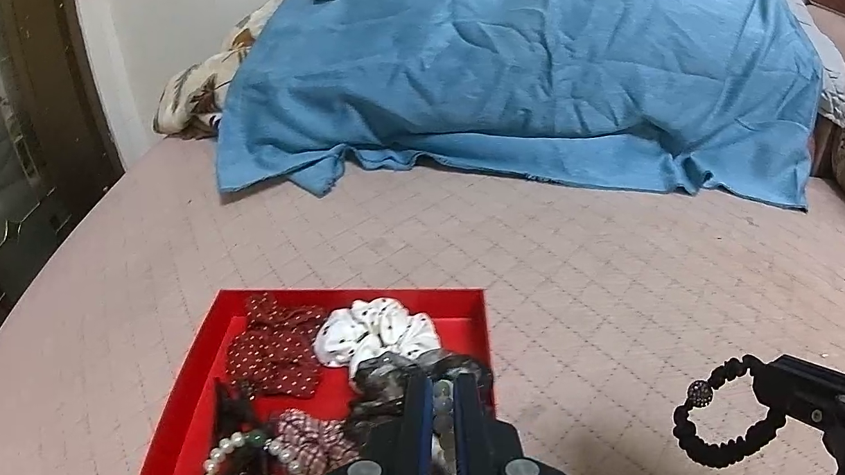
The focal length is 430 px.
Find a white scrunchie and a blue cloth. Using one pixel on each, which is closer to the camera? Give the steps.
White scrunchie: pixel (376, 326), depth ≈ 32.4 cm
Blue cloth: pixel (592, 54), depth ≈ 48.9 cm
Comparison: 32.4 < 48.9
Answer: white scrunchie
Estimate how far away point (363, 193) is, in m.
0.530
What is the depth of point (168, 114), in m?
0.668
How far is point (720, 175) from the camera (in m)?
0.542
